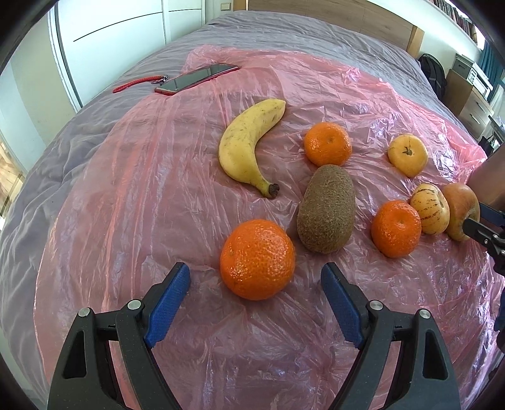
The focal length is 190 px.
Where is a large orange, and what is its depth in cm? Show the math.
Pixel: (256, 261)
Edges: (229, 288), (285, 232)
Span in the image = sqrt((285 - 229)^2 + (288 - 232)^2) = 79 px
Real span: about 4.4 cm
Distance from the camera = focal length * real span / span in the image = 190 * 4.4 / 79 = 10.6 cm
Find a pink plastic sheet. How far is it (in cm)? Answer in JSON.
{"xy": [153, 201], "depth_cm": 13.3}
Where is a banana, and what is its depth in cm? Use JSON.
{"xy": [237, 158], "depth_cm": 14.8}
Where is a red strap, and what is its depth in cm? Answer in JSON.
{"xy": [153, 77], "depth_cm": 28.0}
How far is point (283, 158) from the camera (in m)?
0.17
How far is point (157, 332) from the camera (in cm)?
6.4
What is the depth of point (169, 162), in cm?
15.2
